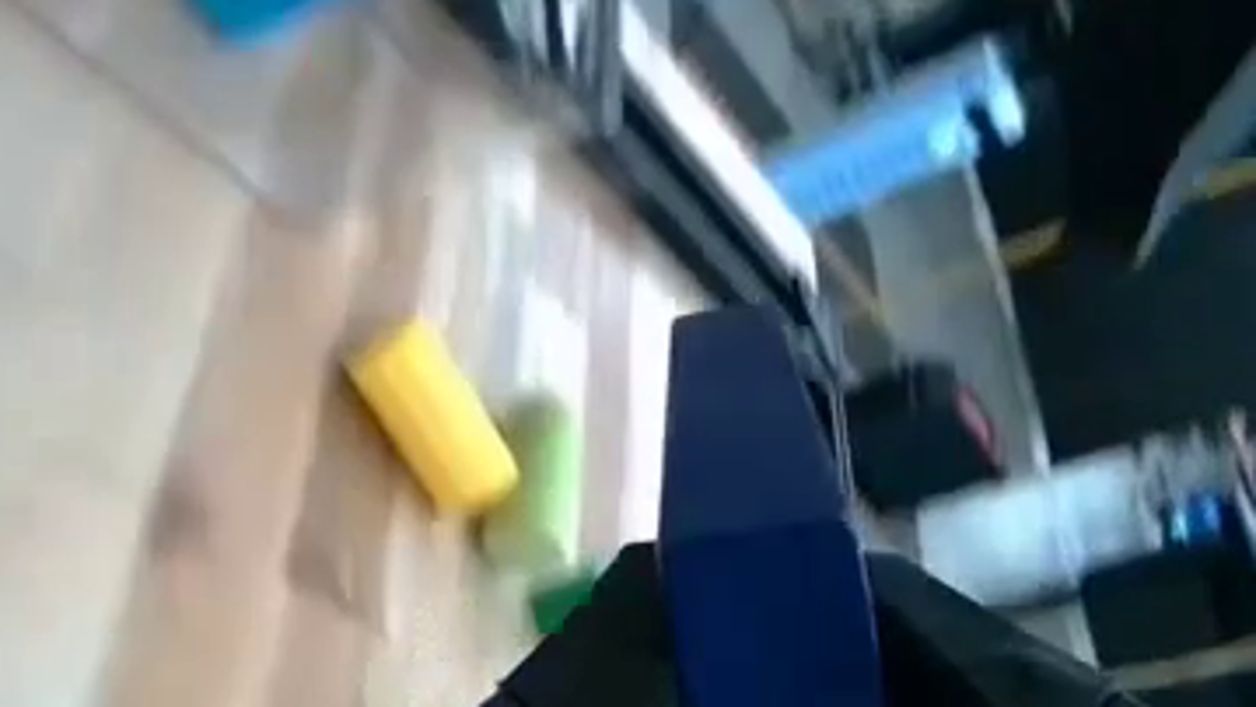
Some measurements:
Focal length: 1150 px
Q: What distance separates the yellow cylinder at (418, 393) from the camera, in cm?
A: Around 35.6 cm
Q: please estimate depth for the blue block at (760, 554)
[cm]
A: Around 8.5 cm
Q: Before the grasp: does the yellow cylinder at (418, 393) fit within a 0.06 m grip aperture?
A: Yes
